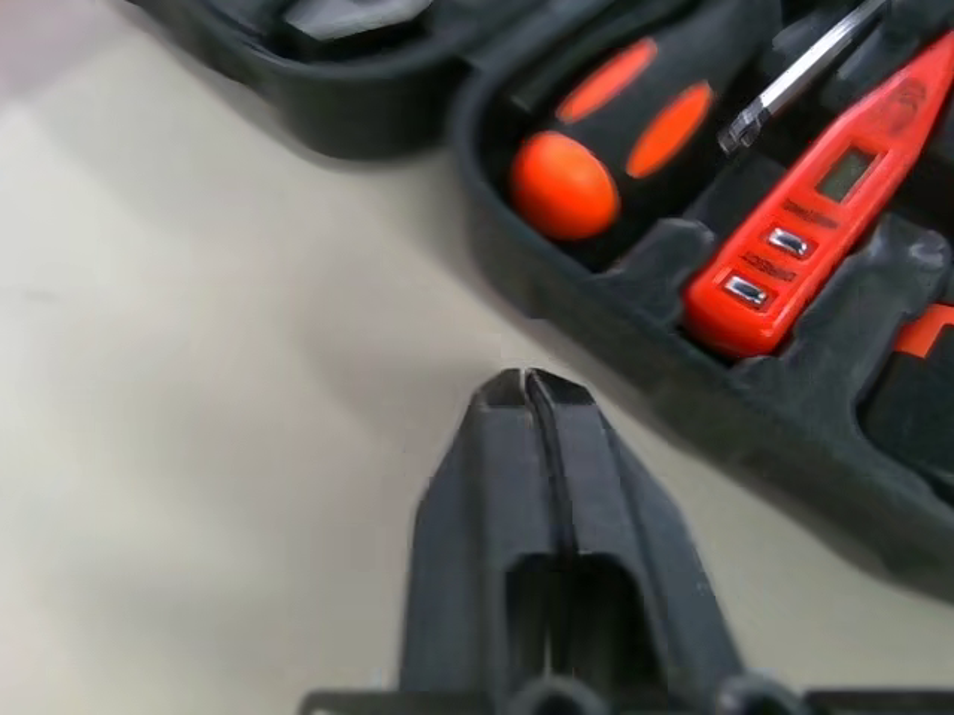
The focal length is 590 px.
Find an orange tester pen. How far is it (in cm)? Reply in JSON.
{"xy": [814, 210], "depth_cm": 10.9}
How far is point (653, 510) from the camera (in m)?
0.07
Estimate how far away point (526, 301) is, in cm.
11.6
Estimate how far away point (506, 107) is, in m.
0.12
